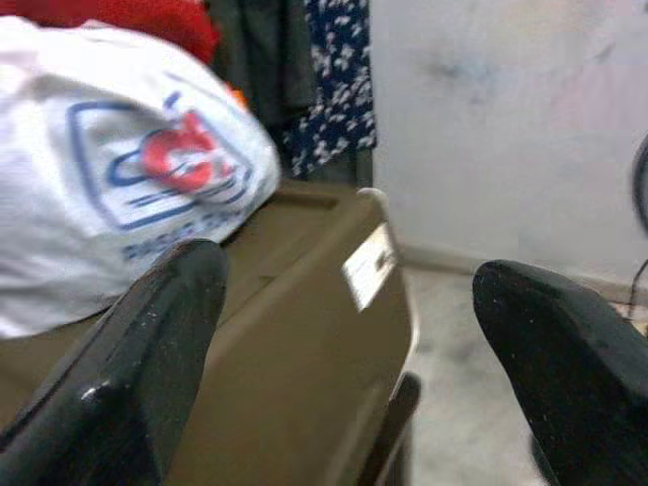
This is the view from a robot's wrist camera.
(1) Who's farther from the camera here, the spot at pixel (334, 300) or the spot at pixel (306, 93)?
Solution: I think the spot at pixel (306, 93).
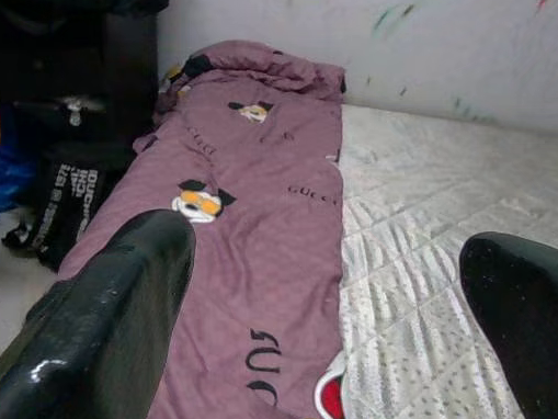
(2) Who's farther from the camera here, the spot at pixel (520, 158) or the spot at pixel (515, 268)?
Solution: I think the spot at pixel (520, 158).
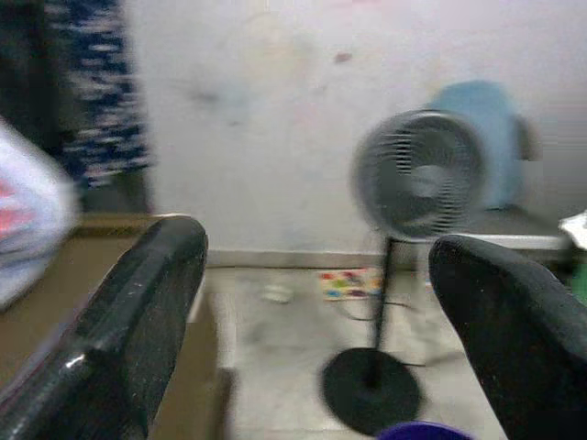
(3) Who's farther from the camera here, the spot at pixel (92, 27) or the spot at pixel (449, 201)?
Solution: I think the spot at pixel (92, 27).
